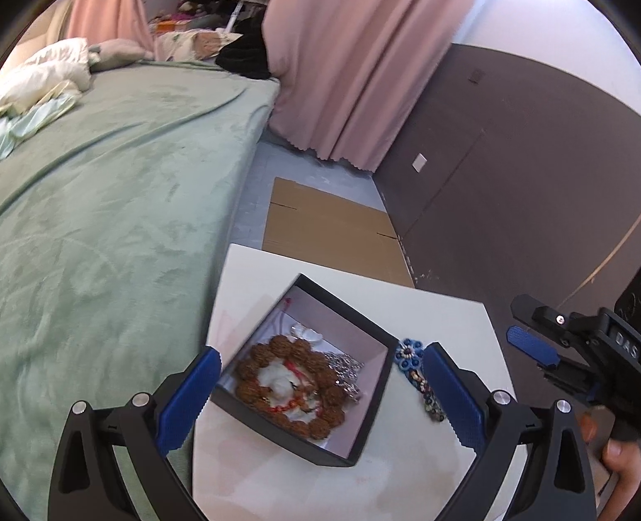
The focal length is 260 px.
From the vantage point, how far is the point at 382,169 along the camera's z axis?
1646mm

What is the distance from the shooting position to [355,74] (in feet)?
3.797

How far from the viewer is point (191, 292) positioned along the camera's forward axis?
0.758 ft

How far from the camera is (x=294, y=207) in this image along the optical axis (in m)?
1.177

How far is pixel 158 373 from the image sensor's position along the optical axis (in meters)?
0.164

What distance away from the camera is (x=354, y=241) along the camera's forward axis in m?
1.174

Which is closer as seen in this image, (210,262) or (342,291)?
(210,262)

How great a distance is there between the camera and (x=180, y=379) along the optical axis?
0.249 feet

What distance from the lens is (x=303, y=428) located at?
16.6 cm

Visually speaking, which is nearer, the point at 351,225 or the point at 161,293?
the point at 161,293

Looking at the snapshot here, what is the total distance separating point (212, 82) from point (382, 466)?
1.182m

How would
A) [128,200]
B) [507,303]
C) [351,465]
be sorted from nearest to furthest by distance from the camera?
[351,465] < [128,200] < [507,303]

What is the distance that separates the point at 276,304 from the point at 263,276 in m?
0.091

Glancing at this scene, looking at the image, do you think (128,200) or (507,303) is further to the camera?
(507,303)

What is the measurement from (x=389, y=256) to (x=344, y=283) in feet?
3.078

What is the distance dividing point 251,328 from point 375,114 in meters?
1.542

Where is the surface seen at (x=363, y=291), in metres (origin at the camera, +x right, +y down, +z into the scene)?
(0.055, 0.039, 0.320)

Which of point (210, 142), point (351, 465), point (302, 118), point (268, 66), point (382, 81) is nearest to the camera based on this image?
point (351, 465)

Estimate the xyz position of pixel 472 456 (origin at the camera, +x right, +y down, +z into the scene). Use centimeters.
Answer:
(18.7, 23.8, 19.9)

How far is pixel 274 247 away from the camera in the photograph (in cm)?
95.6

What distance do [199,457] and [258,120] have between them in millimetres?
741

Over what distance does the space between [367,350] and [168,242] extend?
241 millimetres

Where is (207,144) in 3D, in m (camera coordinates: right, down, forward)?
(-0.221, -0.229, 0.426)
